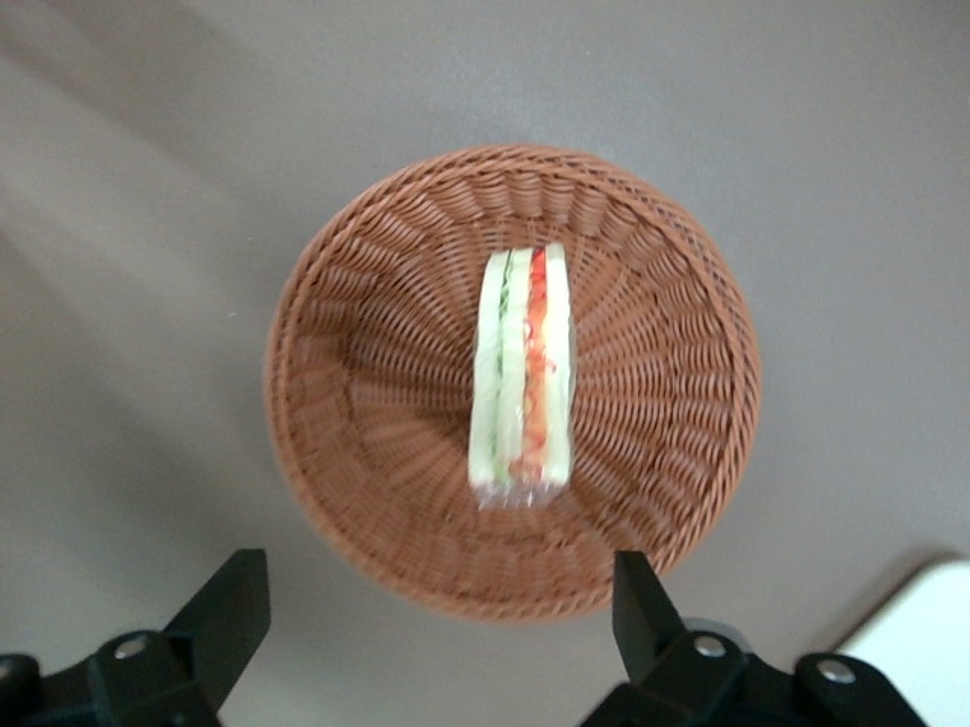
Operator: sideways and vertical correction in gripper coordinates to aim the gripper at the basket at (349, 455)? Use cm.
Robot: left 8.0 and down 4.1
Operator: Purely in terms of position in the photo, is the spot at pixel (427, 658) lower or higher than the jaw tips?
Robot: lower
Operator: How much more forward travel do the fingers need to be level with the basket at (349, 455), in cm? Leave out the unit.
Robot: 22.4
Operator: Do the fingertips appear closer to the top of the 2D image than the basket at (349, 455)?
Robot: no
